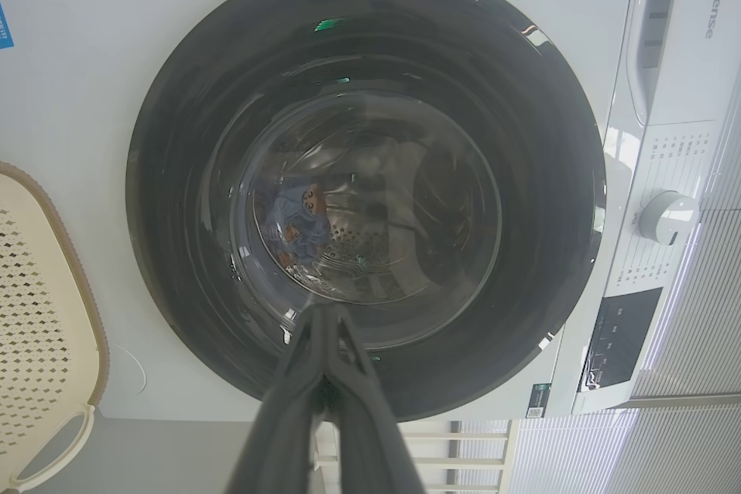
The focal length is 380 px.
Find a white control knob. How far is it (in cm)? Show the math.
Location: (670, 215)
Opposite edges: (657, 241), (680, 194)
Apparent span = √((680 - 657)² + (241 - 194)²) = 52 px
Real span ≈ 4.9 cm
Distance = focal length · real span / apparent span = 380 · 4.9 / 52 = 35.8 cm
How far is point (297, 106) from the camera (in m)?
0.358
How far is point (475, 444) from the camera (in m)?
1.333
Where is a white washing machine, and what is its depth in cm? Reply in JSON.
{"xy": [488, 118], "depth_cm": 33.2}
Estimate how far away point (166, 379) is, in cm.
52.4
